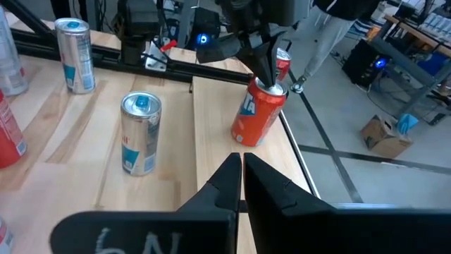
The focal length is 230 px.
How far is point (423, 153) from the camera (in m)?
2.31
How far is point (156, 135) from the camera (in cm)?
33.3
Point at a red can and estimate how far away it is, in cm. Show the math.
Position in the image: (262, 105)
Opposite edges: (241, 105), (275, 119)
Apparent size = √((275 - 241)² + (119 - 105)²) = 37 px
True size ≈ 6.4 cm
Distance = focal length × true size / apparent size = 230 × 6.4 / 37 = 39.8 cm
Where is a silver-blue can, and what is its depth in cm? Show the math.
Position in the image: (71, 27)
Opposite edges: (70, 18), (84, 93)
Apparent size = √((84 - 70)² + (93 - 18)²) = 76 px
True size ≈ 14.0 cm
Distance = focal length × true size / apparent size = 230 × 14.0 / 76 = 42.4 cm
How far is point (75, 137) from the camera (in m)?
0.39
